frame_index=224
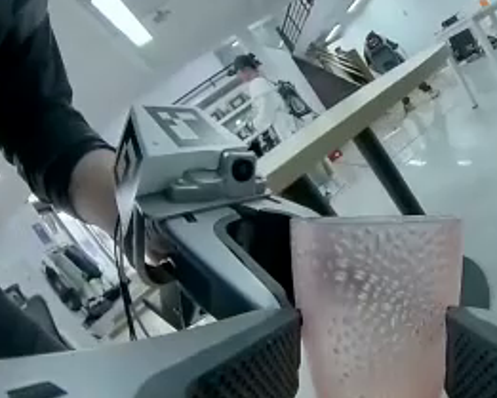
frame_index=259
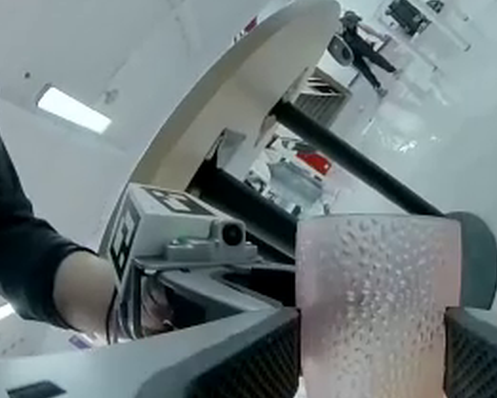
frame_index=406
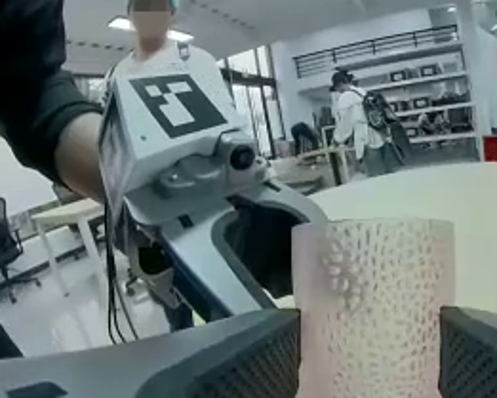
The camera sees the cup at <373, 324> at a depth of 9.9 centimeters.
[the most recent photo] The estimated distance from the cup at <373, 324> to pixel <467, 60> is 435.4 centimeters.
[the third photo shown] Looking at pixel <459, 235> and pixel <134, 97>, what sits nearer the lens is pixel <134, 97>.
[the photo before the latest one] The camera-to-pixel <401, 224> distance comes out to 9.3 centimeters.
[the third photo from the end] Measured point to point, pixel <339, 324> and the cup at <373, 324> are 1.3 centimeters apart.
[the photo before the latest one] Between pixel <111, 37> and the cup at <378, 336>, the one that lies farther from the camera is pixel <111, 37>.
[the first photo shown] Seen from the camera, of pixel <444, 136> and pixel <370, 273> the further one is pixel <444, 136>.
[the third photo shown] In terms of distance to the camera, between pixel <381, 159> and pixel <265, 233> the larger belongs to pixel <381, 159>.
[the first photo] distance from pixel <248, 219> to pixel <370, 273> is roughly 12.6 centimeters
